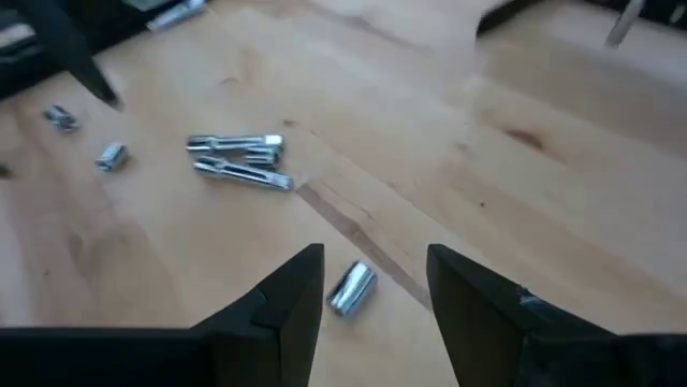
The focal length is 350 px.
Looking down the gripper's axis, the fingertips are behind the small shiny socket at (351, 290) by 4.9 centimeters.
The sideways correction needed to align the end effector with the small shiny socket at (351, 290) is 0.8 centimeters left.
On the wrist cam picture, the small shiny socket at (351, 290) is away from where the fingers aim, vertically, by 4.9 centimeters down.
